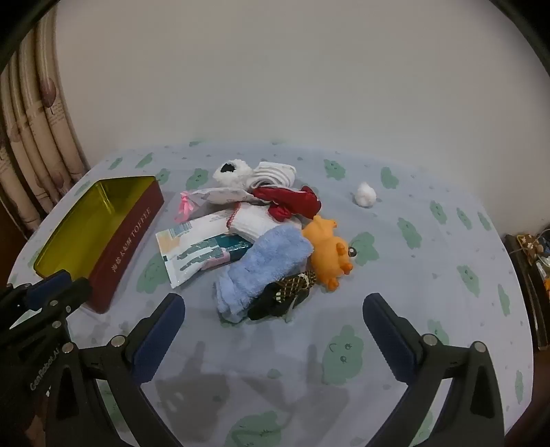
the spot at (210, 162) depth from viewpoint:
0.410 m.
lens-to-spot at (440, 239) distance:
0.273 m.
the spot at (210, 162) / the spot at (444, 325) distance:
0.486 m.
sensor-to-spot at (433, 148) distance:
0.369 m.
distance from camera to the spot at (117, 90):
0.380 m.
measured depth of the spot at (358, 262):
0.249 m.
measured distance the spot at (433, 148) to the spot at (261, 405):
0.578 m.
